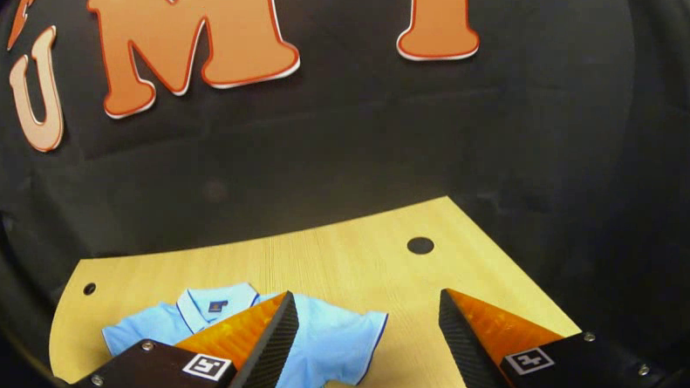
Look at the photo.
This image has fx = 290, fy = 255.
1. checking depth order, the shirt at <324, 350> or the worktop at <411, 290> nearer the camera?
the shirt
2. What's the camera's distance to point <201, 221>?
About 56.5 cm.
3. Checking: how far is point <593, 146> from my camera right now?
I'd say 40.7 cm.
